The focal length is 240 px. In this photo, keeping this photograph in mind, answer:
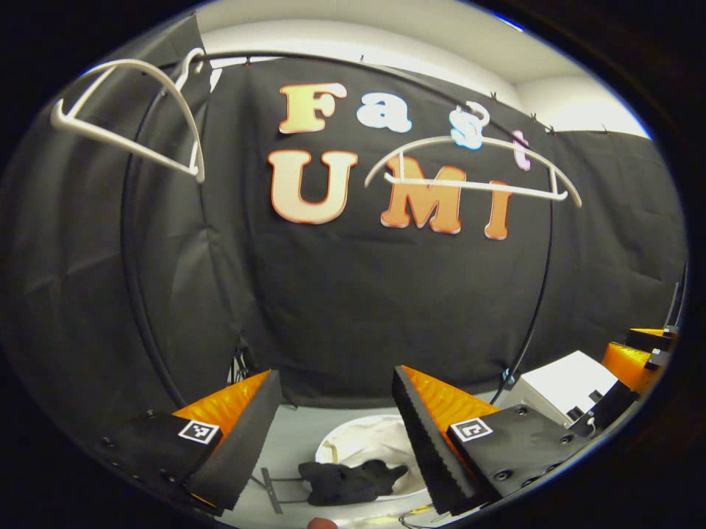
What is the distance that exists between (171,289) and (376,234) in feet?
2.560

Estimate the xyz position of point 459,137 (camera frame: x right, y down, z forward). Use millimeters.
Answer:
(458, -603, 777)

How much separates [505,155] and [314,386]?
155.2cm

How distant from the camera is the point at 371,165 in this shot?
0.833 m

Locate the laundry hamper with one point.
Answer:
[372,441]

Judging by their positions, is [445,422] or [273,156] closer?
[445,422]

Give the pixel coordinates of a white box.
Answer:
(565, 386)

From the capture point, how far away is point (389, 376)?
41.78 inches

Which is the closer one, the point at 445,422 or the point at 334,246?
the point at 445,422

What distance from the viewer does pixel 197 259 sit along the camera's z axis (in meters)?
0.715

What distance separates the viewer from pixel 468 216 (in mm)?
888

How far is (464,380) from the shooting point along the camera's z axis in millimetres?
1086

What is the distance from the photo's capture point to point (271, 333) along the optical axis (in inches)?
38.81

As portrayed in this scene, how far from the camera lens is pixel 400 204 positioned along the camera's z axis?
880 mm

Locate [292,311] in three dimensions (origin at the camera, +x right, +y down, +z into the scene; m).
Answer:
(-0.254, 0.225, 0.950)

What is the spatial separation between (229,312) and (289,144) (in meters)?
0.812

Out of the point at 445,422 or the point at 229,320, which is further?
the point at 229,320

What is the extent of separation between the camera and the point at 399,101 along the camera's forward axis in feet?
2.468

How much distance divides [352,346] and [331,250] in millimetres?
498
